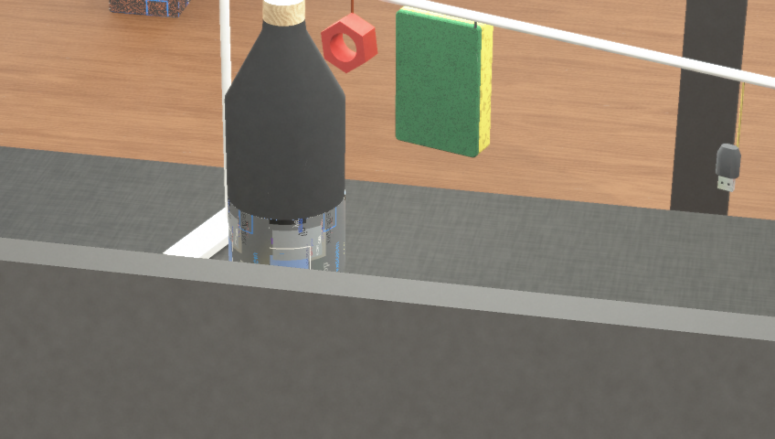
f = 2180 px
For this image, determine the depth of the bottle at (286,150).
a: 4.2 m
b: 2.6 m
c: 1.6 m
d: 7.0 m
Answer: c
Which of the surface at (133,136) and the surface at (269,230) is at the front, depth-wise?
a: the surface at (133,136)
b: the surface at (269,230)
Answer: b
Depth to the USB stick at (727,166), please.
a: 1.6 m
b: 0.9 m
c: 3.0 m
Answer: a
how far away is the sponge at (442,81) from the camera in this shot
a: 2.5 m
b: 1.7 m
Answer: b
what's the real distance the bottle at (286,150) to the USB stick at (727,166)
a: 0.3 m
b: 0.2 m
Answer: a
